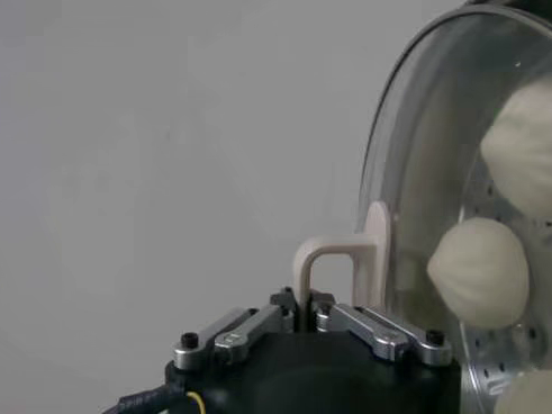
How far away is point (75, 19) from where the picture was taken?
0.47m

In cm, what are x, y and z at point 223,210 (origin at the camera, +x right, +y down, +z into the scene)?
(-7.2, 0.6, 50.7)

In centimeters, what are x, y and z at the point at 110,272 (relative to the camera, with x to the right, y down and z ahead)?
(-23.0, 9.2, 51.4)

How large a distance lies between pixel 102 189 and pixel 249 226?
0.20 meters

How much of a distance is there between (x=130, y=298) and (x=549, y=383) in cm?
48.2

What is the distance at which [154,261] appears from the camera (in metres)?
0.51

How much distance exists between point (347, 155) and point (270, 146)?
104mm

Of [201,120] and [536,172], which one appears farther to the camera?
[201,120]

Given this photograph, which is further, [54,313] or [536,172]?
[54,313]

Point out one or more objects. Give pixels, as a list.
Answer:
- cream handle (371, 268)

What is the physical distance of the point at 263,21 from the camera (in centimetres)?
47.1

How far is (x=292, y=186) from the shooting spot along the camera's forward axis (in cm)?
50.1

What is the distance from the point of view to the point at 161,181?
1.644 ft

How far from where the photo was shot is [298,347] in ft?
0.53

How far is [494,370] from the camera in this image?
0.27 metres

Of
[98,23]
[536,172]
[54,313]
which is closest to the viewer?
[536,172]

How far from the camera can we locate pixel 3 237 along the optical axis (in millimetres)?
505

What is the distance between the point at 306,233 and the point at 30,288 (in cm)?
39.2
